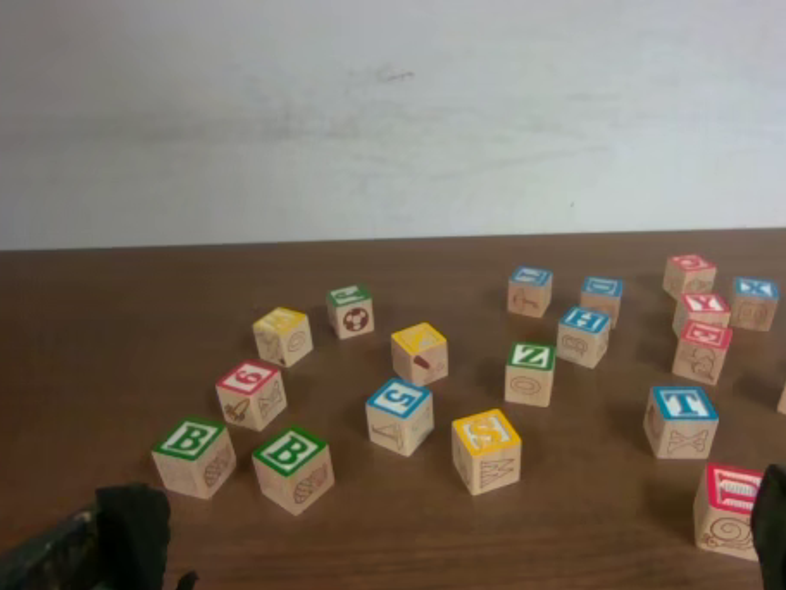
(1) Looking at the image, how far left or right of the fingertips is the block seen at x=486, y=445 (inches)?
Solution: right 0.9 inches
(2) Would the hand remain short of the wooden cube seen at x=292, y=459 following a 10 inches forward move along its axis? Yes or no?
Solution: no
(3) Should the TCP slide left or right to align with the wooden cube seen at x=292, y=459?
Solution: left
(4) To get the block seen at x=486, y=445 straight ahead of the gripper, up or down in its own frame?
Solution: down
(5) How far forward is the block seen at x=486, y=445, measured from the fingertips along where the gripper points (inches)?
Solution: 6.6 inches
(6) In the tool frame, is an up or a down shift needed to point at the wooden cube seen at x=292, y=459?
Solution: down
